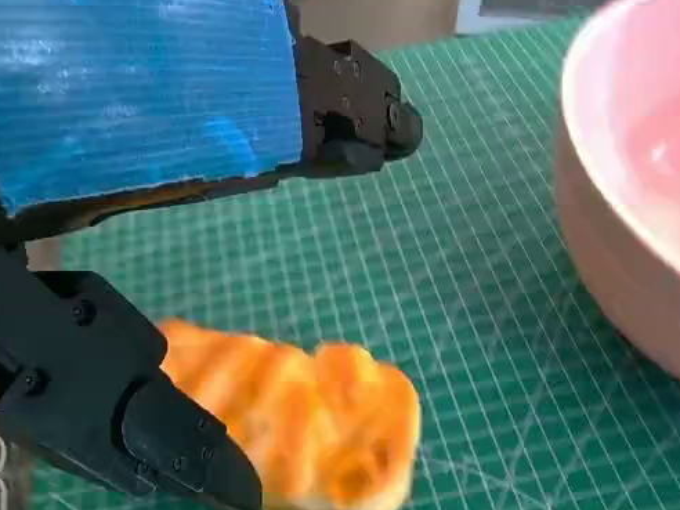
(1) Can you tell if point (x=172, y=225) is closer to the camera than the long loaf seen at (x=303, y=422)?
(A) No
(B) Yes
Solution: A
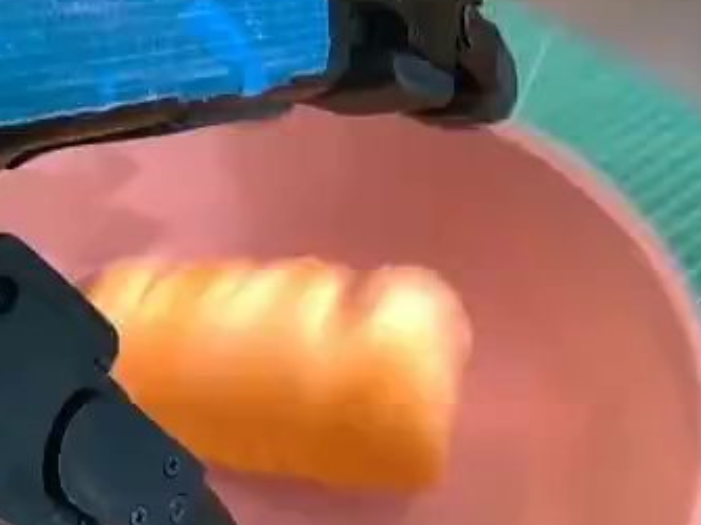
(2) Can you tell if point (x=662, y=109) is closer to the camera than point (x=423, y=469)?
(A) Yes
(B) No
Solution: B
